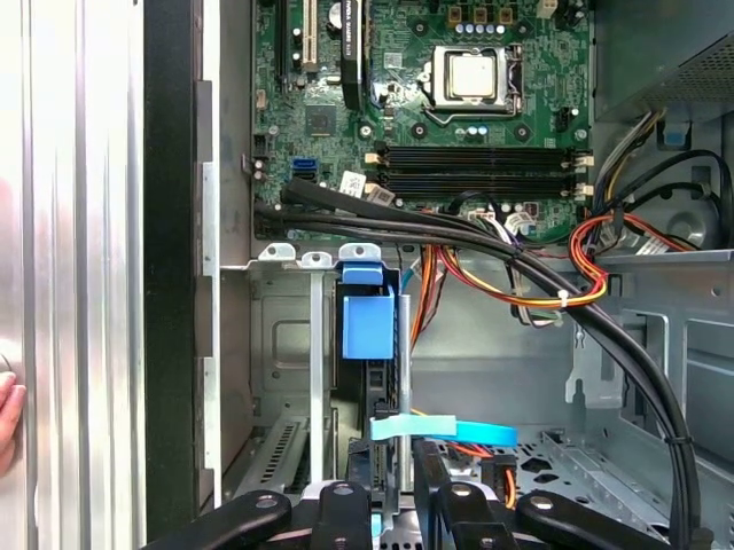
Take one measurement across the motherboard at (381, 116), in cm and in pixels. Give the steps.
Real size ≈ 24.4 cm
Edge pixels: (255, 113), (588, 121)
Apparent size = √((588 − 255)² + (121 − 113)²) = 333 px
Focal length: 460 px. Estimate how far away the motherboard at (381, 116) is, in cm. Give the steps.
Distance = focal length × real size ÷ apparent size = 460 × 24.4 ÷ 333 = 33.7 cm
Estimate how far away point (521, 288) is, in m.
0.282
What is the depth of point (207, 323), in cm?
17.7
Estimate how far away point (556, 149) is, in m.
0.324
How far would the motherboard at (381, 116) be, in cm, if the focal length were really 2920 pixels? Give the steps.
Distance = focal length × real size ÷ apparent size = 2920 × 24.4 ÷ 333 = 214.0 cm
